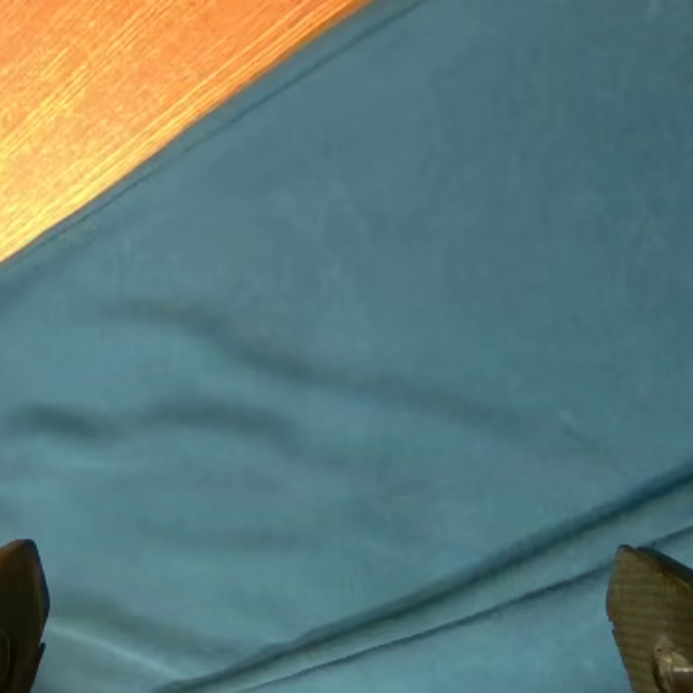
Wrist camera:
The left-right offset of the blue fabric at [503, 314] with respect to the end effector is 6 centimetres to the right.
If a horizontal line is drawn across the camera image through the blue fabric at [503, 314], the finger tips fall below it.
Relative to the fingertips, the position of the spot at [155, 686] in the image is lower.
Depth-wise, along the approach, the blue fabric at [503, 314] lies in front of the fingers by 14 centimetres.
